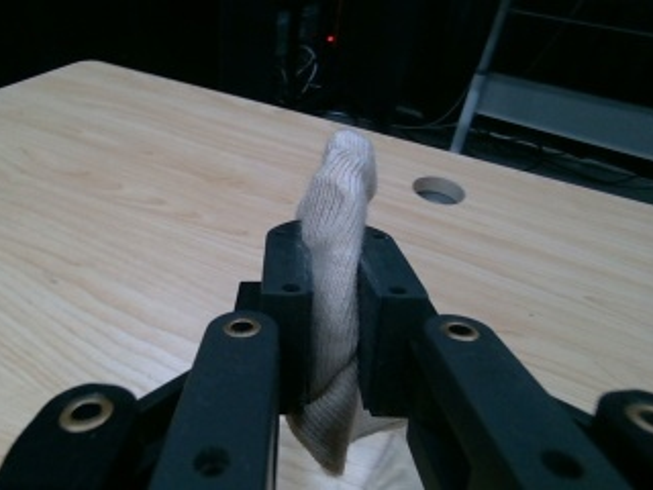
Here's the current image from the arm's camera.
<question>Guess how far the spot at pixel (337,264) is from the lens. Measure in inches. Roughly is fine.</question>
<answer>4 inches</answer>
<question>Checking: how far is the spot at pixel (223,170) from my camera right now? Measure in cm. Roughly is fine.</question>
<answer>43 centimeters</answer>
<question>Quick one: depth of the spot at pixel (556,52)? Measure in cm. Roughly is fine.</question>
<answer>146 centimeters</answer>
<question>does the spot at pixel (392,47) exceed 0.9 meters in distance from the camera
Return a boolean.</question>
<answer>true</answer>
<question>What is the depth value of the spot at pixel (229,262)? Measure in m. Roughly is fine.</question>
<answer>0.33 meters</answer>
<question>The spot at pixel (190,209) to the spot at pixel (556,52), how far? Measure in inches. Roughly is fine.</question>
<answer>59 inches</answer>
